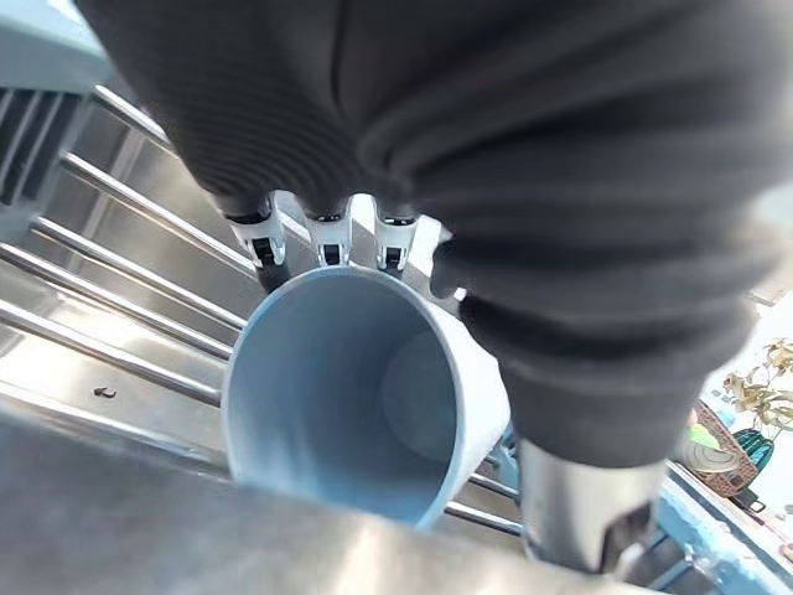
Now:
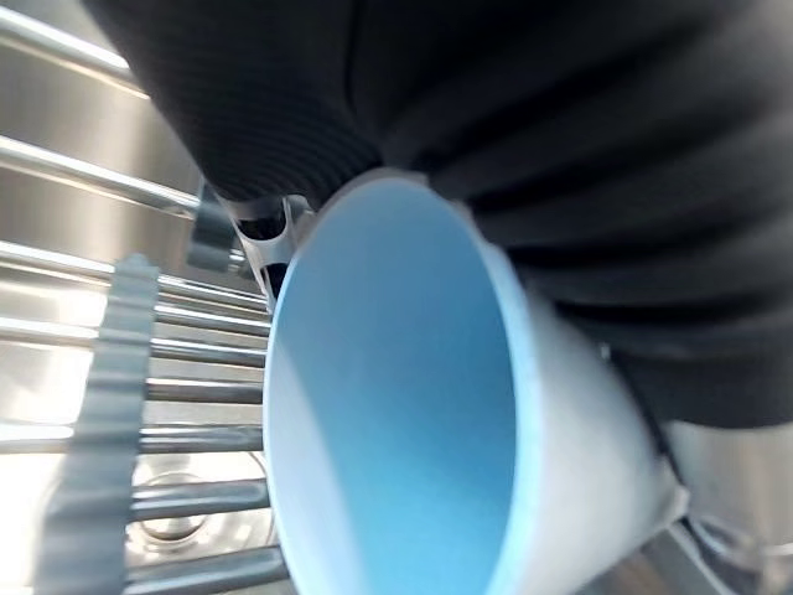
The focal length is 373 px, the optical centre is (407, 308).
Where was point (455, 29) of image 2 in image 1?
on the gripper
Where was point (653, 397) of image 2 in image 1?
on the gripper
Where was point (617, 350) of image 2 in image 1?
on the gripper
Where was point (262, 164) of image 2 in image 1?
on the gripper
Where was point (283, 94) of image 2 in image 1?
on the gripper
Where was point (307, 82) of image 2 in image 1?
on the gripper
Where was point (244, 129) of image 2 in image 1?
on the gripper
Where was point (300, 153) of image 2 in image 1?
on the gripper
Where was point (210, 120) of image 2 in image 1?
on the gripper
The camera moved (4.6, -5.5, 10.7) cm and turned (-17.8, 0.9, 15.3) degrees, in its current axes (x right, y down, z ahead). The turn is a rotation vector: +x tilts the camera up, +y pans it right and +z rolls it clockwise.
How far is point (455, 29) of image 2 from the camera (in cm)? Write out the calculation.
In image 1: it moves with the camera, so can't triangulate
Depth ≈ 4.5 cm
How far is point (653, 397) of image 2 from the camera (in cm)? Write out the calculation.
In image 1: it moves with the camera, so can't triangulate
Depth ≈ 6.8 cm
